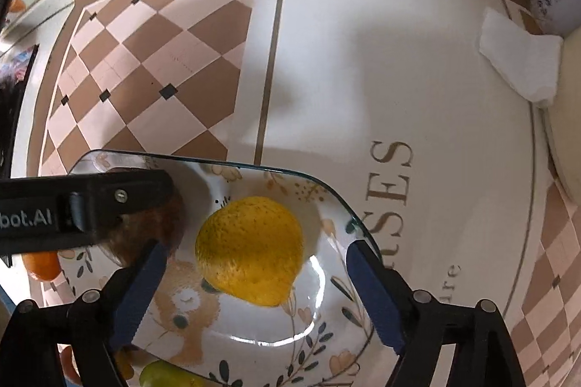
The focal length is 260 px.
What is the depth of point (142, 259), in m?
0.10
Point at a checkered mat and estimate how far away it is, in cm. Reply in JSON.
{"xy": [156, 64], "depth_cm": 20.6}
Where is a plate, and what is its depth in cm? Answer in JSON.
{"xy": [299, 358], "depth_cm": 14.3}
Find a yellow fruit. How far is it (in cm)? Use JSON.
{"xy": [251, 251], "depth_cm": 11.2}
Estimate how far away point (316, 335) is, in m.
0.15
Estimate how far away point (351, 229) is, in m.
0.13
